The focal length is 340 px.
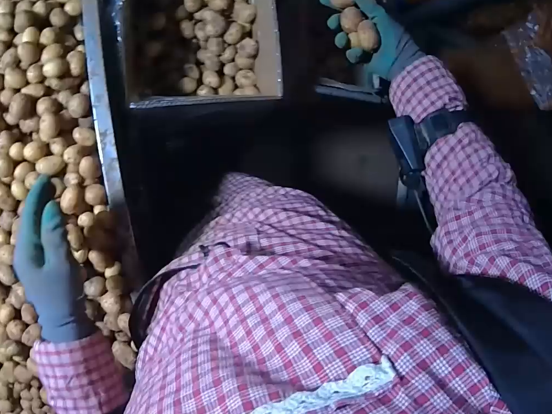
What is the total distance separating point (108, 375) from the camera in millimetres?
296

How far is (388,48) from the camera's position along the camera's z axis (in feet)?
1.324

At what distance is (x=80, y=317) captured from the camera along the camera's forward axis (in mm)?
289

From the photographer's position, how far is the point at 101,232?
0.414 metres

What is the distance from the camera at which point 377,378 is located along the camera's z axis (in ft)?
0.460

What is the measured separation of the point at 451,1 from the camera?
3.260ft

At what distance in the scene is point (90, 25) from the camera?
0.390m

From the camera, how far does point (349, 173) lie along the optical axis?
4.620 ft

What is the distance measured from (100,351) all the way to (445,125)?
0.457 metres

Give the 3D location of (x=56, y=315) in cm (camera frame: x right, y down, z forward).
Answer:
(-20.9, 11.1, 26.9)

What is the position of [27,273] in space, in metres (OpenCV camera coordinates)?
(-0.239, 0.070, 0.264)

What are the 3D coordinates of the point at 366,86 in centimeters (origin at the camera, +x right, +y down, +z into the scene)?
(20.4, -25.4, 68.5)

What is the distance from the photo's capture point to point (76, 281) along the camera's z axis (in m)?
0.289
